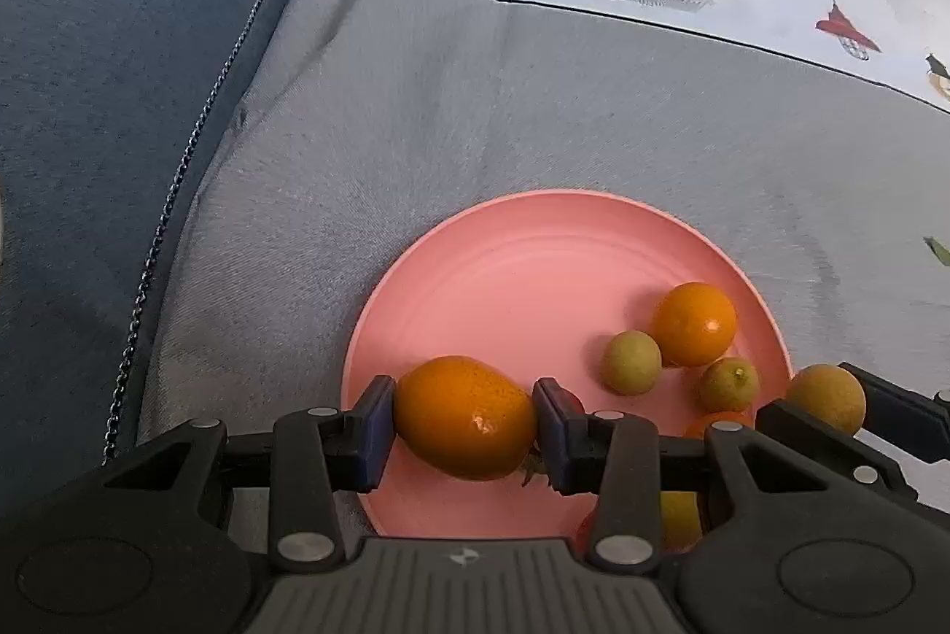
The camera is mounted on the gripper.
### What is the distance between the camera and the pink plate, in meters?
0.249

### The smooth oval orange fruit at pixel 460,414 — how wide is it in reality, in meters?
0.038

